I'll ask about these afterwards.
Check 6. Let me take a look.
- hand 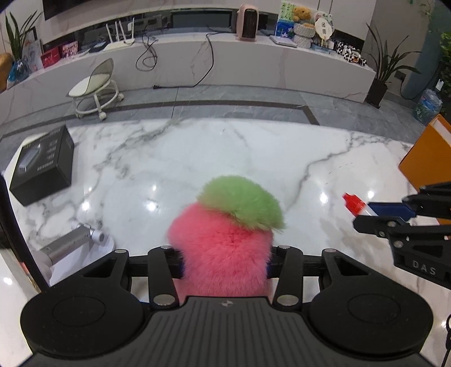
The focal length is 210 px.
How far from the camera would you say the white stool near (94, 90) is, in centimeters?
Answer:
Around 86.1cm
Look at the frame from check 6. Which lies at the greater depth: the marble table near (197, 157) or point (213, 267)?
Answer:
The marble table near (197, 157)
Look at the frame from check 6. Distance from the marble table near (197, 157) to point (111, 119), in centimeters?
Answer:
Around 97.4cm
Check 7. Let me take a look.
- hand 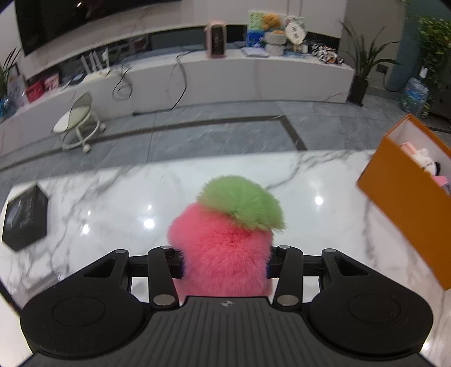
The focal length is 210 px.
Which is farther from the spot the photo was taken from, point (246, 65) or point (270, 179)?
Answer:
Point (246, 65)
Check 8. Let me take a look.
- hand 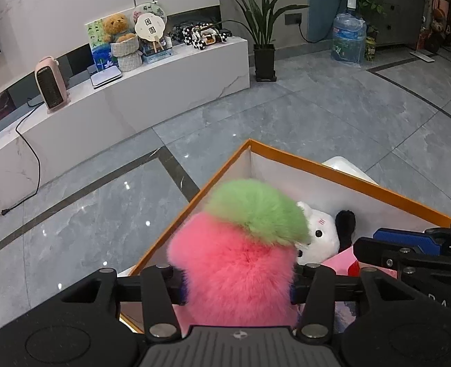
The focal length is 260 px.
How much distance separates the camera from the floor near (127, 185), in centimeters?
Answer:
Around 100.9cm
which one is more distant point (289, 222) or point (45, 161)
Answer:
Point (45, 161)
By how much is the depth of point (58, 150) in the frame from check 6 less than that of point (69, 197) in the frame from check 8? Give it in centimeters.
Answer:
78.5cm
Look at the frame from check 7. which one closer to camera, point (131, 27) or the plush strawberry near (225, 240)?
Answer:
The plush strawberry near (225, 240)
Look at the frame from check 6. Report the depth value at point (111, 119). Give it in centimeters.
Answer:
Around 98.2cm
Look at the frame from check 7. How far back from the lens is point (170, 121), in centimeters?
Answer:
Around 117.1cm
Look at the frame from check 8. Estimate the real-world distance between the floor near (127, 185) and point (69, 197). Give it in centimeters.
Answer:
Around 30.3cm
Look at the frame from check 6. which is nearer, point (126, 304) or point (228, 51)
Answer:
Point (126, 304)
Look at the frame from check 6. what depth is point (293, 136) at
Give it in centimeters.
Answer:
Around 32.9cm
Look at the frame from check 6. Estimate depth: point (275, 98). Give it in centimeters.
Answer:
Around 118.5cm
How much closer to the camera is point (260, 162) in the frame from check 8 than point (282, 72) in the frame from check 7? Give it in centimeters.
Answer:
89.1cm
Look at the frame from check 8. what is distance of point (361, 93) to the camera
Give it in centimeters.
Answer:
Around 136.8cm
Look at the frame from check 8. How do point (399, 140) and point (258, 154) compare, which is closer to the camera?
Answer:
Point (258, 154)
